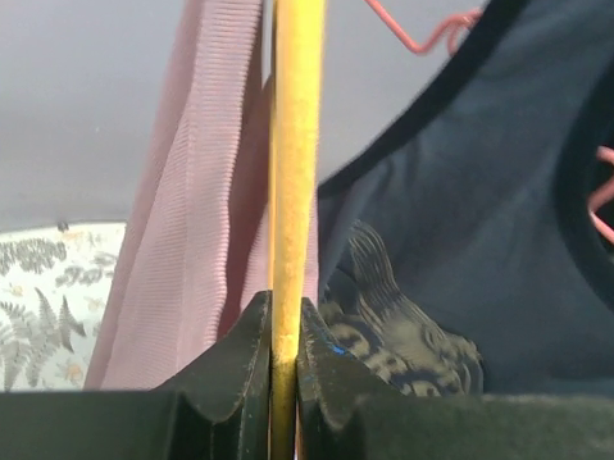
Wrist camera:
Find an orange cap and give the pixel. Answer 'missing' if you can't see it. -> missing
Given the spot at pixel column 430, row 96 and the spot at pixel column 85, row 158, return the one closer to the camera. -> the spot at pixel column 430, row 96
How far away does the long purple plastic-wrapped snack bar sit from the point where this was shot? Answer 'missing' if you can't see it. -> missing
